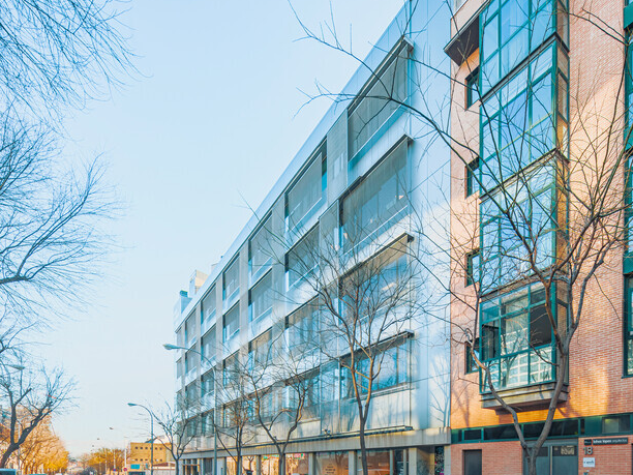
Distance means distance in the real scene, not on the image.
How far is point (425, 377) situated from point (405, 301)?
3.34 metres

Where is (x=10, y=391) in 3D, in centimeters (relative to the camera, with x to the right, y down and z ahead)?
(-1832, 924, 4481)

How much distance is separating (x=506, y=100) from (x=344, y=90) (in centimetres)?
1499

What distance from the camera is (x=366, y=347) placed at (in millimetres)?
27473

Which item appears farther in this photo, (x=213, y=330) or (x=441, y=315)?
(x=213, y=330)

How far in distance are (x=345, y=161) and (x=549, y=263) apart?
51.3 feet

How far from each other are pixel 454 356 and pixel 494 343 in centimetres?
239

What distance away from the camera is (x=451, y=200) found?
2448 cm

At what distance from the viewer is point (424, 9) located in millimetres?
27415

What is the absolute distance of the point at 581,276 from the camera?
1783cm

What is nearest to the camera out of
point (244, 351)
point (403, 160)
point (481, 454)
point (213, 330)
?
point (481, 454)

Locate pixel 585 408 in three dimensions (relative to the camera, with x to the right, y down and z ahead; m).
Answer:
(6.62, 4.19, 17.75)

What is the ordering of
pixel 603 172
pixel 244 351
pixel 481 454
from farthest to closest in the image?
pixel 244 351
pixel 481 454
pixel 603 172

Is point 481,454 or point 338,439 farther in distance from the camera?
point 338,439

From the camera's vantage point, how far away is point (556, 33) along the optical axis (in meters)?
18.5

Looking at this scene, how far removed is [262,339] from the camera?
47110 mm

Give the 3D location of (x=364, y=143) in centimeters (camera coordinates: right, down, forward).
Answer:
(208, -405, 3127)

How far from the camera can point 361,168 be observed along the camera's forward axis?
31578 mm

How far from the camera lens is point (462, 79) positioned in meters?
25.3

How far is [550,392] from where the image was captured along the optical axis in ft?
59.5

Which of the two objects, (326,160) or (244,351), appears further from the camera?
(244,351)

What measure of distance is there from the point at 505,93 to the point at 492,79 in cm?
90

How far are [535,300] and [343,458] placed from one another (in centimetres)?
1650
